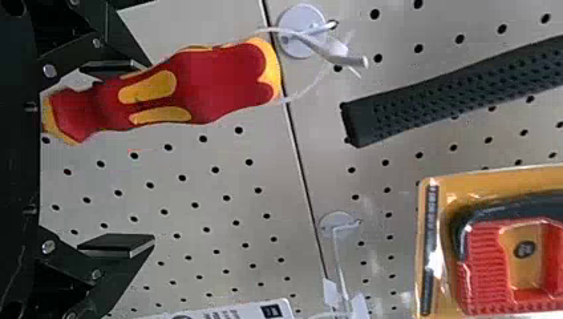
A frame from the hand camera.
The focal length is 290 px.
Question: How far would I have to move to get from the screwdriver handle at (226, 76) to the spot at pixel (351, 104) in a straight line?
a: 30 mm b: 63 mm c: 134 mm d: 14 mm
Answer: b

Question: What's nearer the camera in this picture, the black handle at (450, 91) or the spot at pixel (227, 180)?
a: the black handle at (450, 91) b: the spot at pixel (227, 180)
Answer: a

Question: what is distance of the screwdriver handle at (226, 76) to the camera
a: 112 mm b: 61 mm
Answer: a

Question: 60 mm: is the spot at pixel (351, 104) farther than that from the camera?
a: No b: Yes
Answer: b

